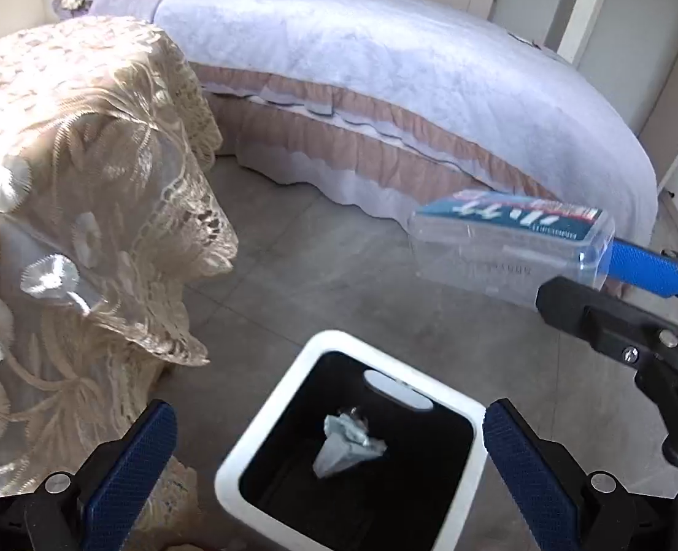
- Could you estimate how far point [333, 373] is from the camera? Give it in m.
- Roughly 0.393 metres.
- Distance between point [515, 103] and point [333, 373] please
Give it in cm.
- Around 60.7 centimetres, point to point.
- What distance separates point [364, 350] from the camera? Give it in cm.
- 37.2 centimetres from the camera.
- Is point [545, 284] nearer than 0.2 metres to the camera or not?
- Yes
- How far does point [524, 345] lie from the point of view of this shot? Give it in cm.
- Close to 79.1 centimetres.
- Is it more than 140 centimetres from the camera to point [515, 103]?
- No
